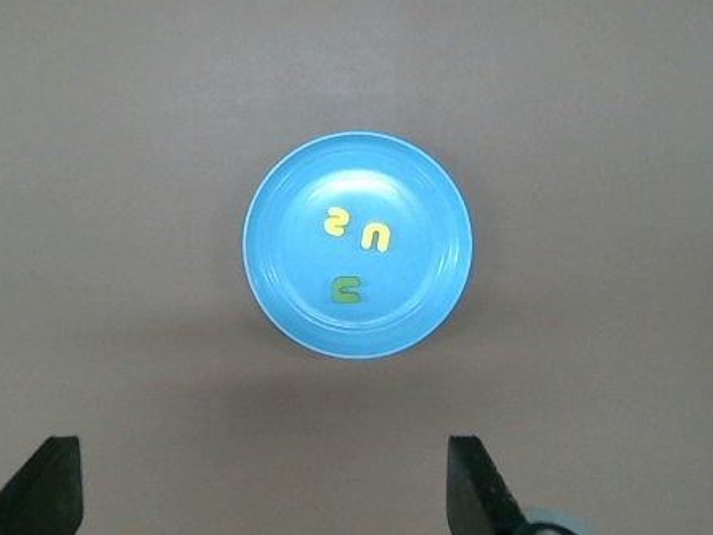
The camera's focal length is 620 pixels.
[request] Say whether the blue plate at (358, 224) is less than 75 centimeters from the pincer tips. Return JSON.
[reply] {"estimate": true}
